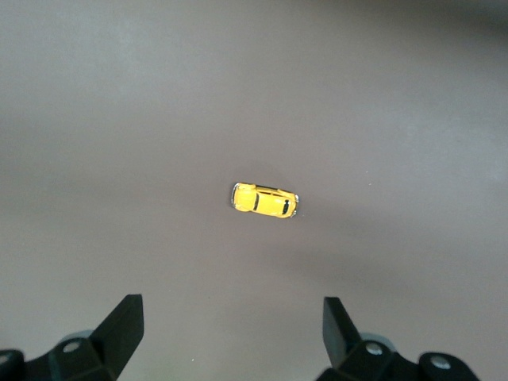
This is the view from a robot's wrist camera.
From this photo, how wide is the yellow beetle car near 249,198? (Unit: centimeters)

4.8

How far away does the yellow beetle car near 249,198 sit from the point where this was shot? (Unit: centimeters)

50.9

